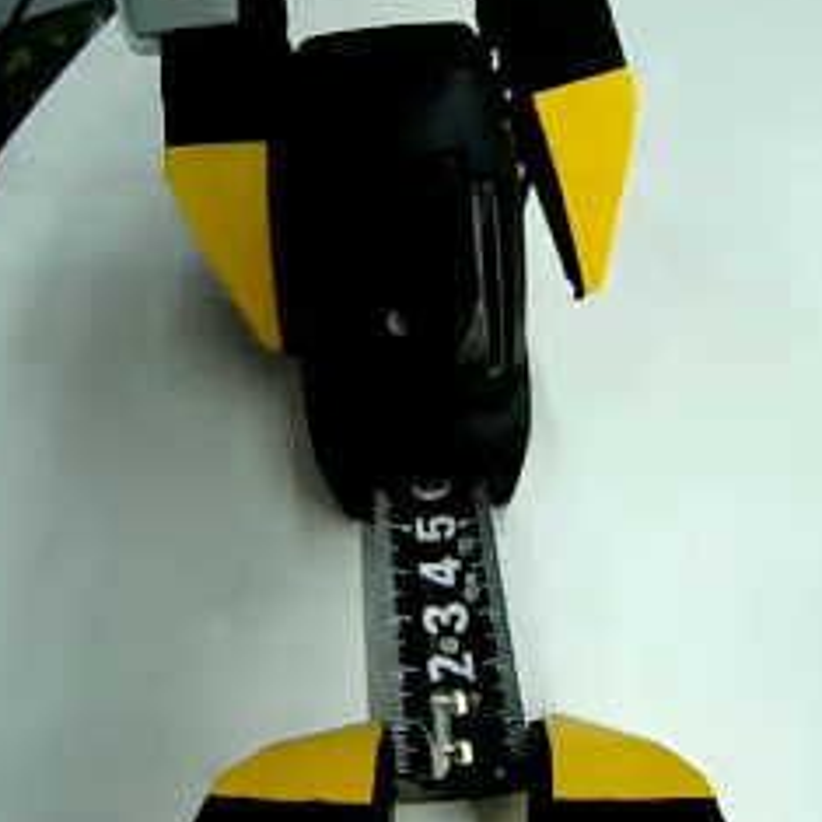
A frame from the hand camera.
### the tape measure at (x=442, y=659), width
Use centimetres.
2.6 cm

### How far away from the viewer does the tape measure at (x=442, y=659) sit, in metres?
0.126 m

